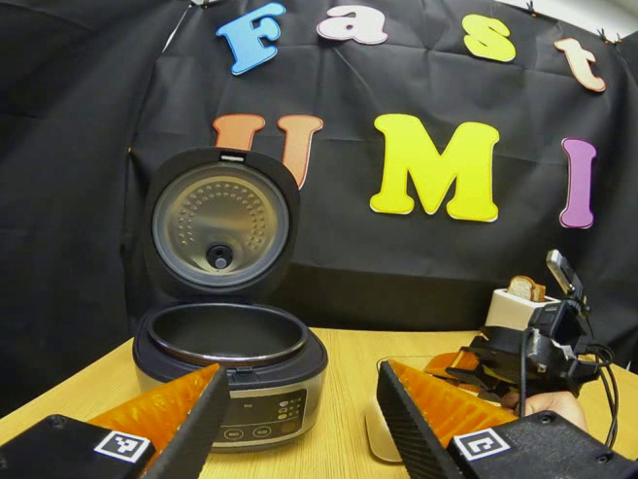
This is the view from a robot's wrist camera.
the point at (560, 241) depth value	25.1 inches
depth at the point at (79, 290)	26.7 inches
depth of the point at (97, 236)	28.6 inches
the point at (424, 450) camera range	2.9 inches
depth of the point at (437, 388)	4.3 inches
the point at (252, 194) range from camera	16.2 inches
the point at (176, 264) z distance from camera	15.8 inches
Euclidean the point at (252, 194)–the point at (79, 290)	27.3 inches
